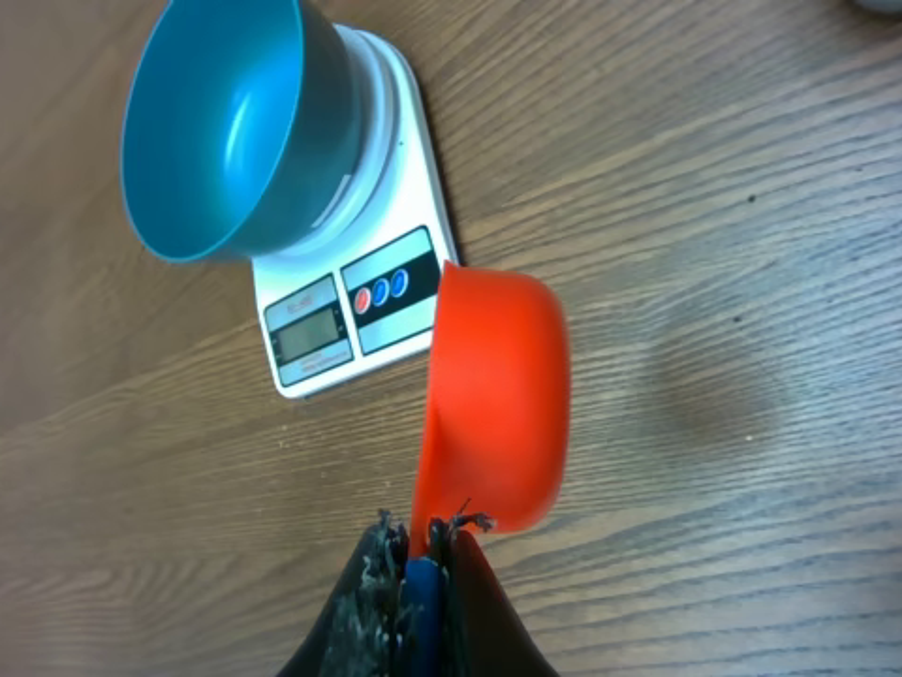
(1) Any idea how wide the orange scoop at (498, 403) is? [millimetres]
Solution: About 27 millimetres.
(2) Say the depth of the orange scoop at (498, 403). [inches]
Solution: 4.3 inches, roughly.
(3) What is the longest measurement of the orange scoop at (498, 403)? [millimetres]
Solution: Roughly 48 millimetres at its longest.
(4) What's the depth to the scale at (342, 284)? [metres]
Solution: Maybe 0.366 metres.
